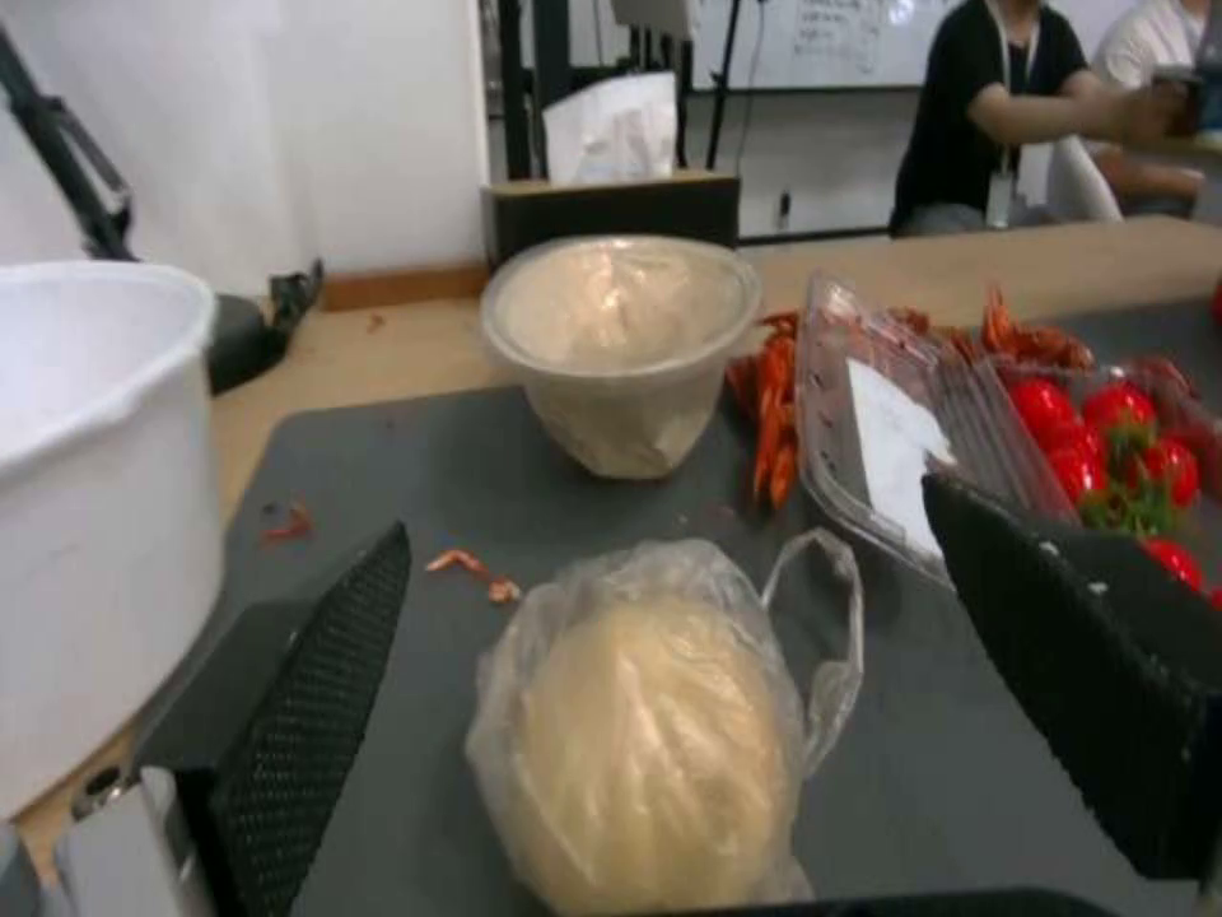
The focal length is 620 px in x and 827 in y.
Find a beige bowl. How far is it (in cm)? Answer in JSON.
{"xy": [619, 344], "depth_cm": 40.0}
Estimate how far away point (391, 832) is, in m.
0.190
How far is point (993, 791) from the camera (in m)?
0.194
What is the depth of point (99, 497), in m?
0.189
